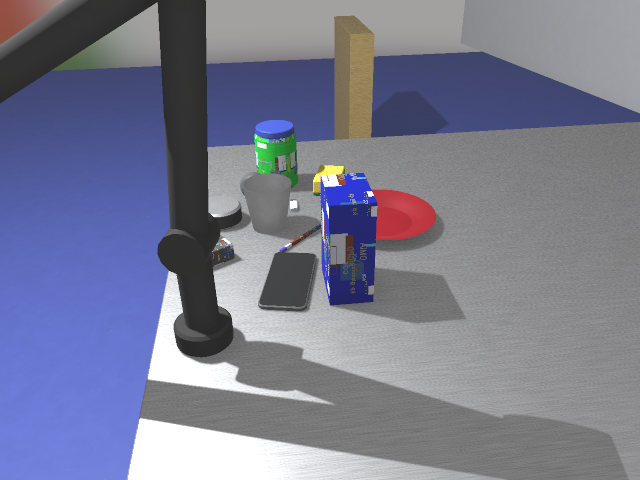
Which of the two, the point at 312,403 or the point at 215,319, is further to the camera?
the point at 215,319

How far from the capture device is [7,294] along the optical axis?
208.7cm

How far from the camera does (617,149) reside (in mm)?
1358

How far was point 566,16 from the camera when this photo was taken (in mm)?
4287

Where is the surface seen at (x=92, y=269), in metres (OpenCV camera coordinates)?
(-0.909, 0.118, 2.224)

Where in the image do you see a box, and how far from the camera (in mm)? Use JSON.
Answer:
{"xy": [348, 238], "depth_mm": 783}

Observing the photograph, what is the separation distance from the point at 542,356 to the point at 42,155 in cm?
326.1

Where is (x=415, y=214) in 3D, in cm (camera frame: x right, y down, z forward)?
(18.3, -4.9, 106.9)

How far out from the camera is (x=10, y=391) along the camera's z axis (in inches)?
65.42

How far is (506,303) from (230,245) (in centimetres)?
45.3

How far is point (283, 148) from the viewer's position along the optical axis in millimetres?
1133

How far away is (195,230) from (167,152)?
0.325 ft

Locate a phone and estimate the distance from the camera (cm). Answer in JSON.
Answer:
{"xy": [288, 282], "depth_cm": 88.0}

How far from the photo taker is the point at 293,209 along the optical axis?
1.101 meters

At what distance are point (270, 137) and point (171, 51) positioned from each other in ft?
1.866

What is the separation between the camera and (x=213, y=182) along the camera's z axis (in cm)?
122.9

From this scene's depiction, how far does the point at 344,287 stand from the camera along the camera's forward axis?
82.6cm

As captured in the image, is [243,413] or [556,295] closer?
[243,413]

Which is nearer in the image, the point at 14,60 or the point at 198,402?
the point at 14,60
